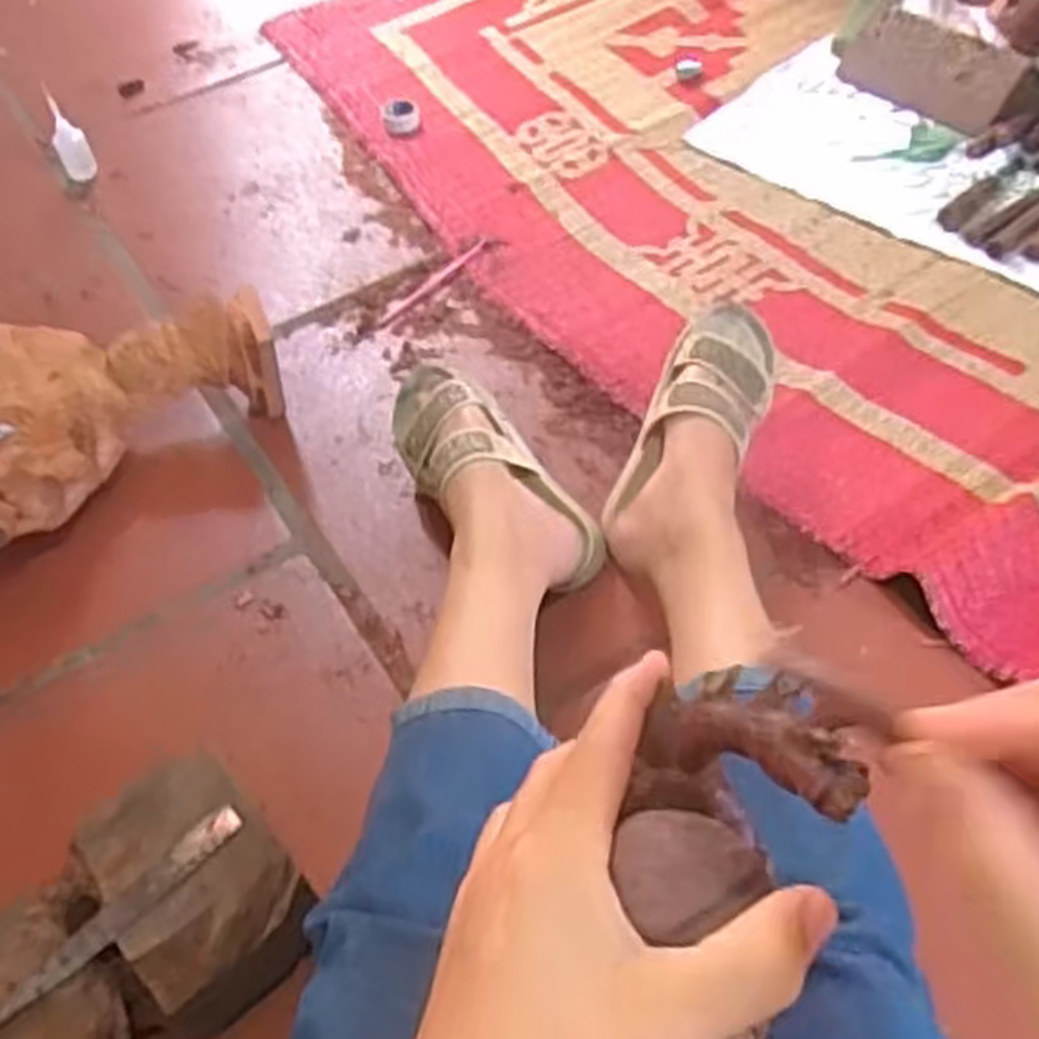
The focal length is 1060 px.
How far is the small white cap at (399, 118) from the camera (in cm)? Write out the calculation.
Edge pixels: (382, 117), (421, 118)
True span ≈ 4.7 cm
Span in the image = √((421 − 382)² + (118 − 117)²) = 39 px
Distance = focal length × true span ÷ span in the image = 1060 × 4.7 ÷ 39 = 127.7 cm
